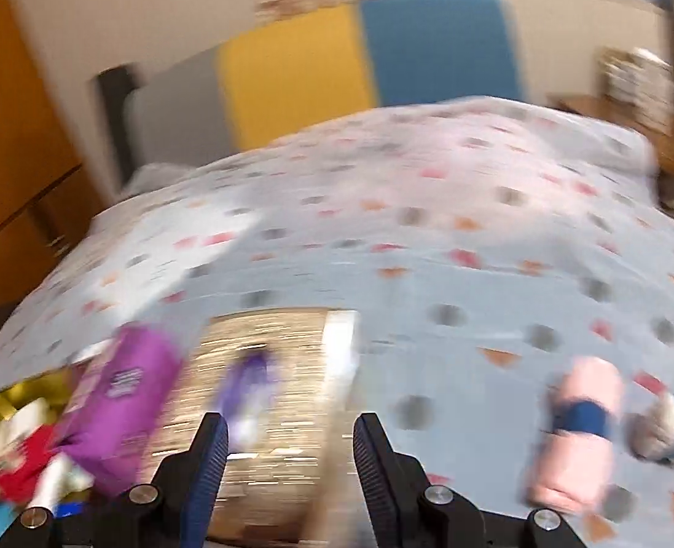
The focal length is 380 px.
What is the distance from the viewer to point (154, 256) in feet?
1.92

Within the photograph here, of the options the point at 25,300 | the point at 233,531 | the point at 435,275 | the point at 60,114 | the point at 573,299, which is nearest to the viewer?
the point at 233,531

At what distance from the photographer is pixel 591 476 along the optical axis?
0.585 ft

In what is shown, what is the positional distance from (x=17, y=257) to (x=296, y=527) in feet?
4.66

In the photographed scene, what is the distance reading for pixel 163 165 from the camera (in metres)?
1.04

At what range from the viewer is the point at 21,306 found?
68.0cm

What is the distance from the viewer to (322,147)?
2.726 ft

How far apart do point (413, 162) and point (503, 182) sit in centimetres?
16.5

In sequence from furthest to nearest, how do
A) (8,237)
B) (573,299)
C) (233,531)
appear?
(8,237), (573,299), (233,531)

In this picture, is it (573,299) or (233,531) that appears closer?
(233,531)

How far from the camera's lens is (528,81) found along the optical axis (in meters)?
0.99

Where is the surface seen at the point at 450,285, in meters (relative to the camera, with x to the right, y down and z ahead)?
(0.124, 0.010, 0.398)

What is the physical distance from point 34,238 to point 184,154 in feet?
2.32

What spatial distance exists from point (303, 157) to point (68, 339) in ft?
2.05

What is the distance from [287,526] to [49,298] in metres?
0.78

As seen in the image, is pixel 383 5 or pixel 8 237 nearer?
pixel 383 5

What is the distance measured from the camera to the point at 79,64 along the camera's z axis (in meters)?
1.09

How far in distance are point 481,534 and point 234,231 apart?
1.946 feet

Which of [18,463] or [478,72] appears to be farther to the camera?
[478,72]

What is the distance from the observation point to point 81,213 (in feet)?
4.33

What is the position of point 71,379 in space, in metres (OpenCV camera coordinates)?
(-0.309, 0.116, 0.350)

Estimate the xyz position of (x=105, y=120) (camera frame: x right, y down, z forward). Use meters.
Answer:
(-0.787, -0.577, 1.078)

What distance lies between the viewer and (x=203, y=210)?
0.65 m
